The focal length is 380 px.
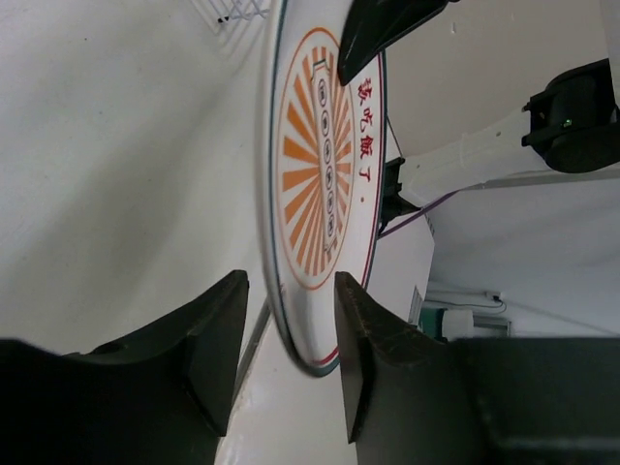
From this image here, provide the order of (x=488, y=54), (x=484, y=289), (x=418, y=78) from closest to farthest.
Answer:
(x=488, y=54)
(x=418, y=78)
(x=484, y=289)

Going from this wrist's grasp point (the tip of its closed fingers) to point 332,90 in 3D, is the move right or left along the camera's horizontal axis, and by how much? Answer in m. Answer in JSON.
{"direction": "right", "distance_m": 0.019}

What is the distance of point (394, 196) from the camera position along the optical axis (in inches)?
22.80

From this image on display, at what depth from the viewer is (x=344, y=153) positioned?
20.3 centimetres

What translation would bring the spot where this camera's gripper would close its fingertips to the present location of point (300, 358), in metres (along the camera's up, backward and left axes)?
(-0.026, 0.016, -0.005)

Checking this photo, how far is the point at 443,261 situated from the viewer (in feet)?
4.400

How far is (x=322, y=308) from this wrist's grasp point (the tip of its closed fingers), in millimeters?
23

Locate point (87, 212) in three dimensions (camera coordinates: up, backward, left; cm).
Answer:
(2.0, -32.4, 18.4)

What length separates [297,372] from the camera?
0.563 m

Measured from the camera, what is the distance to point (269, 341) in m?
0.515

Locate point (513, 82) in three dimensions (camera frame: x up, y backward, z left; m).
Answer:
(0.289, -0.710, -0.398)

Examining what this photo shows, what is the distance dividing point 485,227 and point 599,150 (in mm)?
772

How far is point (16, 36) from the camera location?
285 millimetres

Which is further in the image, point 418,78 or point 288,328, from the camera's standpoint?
point 418,78

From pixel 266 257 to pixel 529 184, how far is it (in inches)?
35.40

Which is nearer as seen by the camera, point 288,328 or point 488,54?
point 288,328

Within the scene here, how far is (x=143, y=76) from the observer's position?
1.220 ft

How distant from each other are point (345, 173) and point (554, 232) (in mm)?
1062

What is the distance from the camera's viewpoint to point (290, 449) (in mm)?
542

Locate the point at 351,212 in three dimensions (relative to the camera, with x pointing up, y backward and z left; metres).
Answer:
(0.013, -0.216, -0.028)

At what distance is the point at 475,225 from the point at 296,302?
1105mm

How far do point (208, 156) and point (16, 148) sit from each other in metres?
0.190

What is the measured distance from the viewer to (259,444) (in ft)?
1.604

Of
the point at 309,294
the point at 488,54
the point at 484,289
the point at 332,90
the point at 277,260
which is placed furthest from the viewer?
the point at 484,289

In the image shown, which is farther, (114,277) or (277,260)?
(114,277)

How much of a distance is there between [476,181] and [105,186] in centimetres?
43.8

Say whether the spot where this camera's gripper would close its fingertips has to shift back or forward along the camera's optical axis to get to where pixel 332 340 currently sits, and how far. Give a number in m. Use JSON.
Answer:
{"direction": "forward", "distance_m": 0.019}
